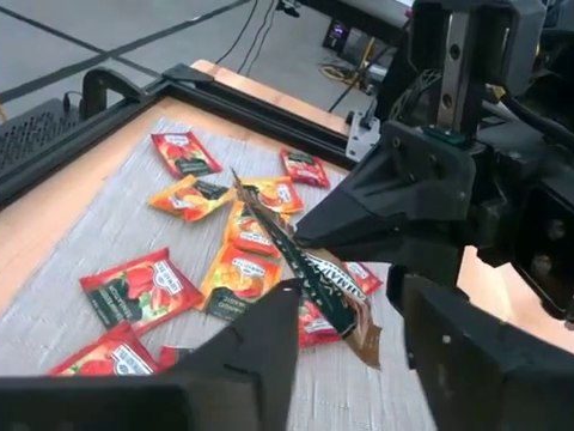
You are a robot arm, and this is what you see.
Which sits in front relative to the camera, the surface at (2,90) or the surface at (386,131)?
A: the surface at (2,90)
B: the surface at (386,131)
B: the surface at (386,131)
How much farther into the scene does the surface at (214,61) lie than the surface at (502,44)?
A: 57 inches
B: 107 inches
B: 107 inches
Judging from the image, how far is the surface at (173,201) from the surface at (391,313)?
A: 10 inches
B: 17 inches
A: 10 inches
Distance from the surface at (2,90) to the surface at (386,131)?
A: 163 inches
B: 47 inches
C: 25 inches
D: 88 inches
D: 88 inches
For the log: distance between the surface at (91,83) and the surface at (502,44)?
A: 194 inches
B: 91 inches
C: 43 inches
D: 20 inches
D: 20 inches
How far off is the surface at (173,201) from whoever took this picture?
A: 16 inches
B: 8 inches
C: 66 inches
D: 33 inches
A: 16 inches
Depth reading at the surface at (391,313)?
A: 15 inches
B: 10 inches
A: 15 inches
